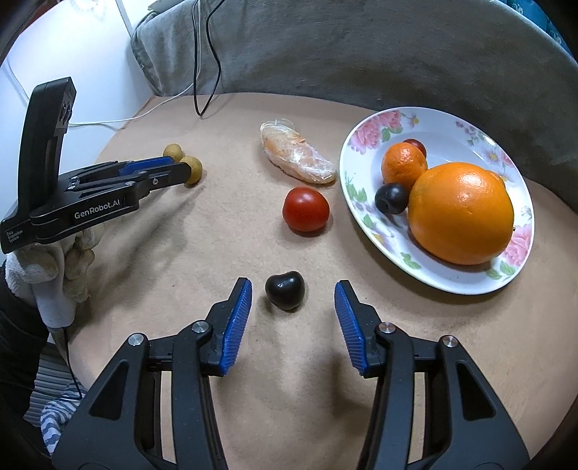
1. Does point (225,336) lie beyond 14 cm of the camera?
No
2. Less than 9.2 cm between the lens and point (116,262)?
No
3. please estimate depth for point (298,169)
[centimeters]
18
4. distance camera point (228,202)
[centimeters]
19
